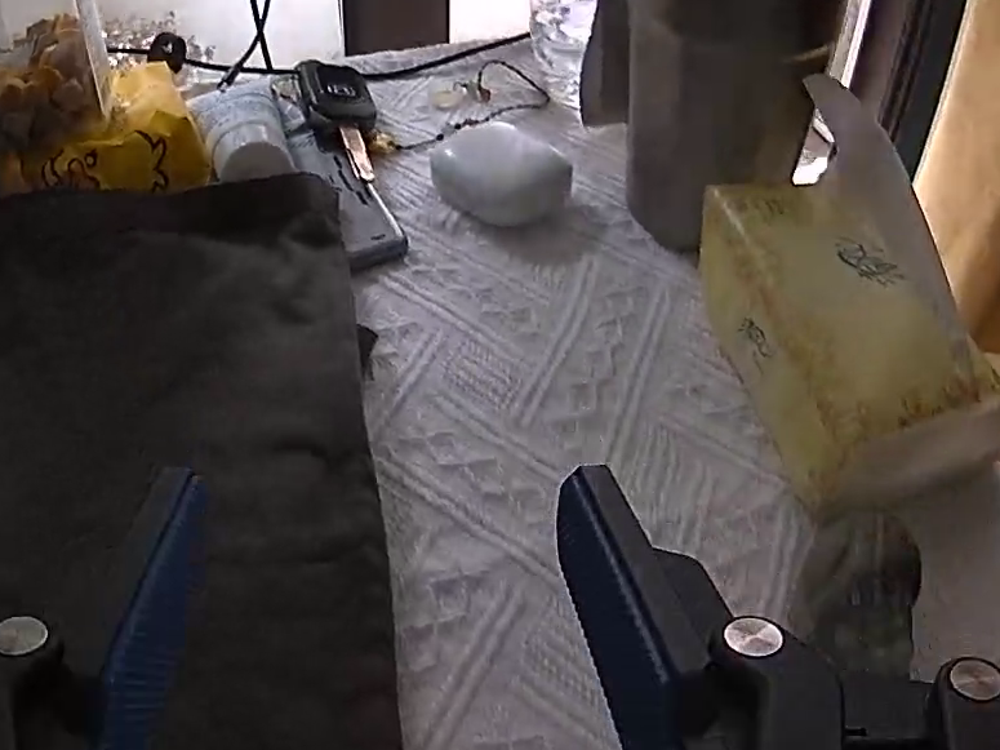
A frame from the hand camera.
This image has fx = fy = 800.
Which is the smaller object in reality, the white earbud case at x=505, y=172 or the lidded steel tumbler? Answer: The white earbud case.
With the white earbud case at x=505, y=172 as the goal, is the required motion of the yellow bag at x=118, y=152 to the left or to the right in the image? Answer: Right.
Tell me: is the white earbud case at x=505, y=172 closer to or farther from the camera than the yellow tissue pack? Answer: Farther.
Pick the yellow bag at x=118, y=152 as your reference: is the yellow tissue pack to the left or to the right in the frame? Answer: Right.
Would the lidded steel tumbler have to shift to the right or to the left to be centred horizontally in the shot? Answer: Left.
